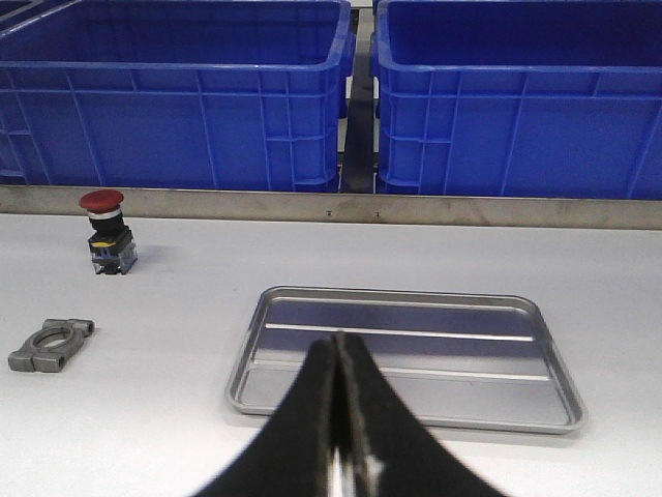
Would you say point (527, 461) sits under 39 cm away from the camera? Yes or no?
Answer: Yes
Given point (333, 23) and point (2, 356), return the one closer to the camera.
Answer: point (2, 356)
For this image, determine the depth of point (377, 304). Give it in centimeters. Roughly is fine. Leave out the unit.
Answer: 43
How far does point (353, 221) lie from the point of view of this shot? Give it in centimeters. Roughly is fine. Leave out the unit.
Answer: 57
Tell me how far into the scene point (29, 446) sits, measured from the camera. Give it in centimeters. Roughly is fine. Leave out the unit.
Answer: 31
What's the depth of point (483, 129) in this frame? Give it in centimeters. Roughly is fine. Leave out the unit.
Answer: 51
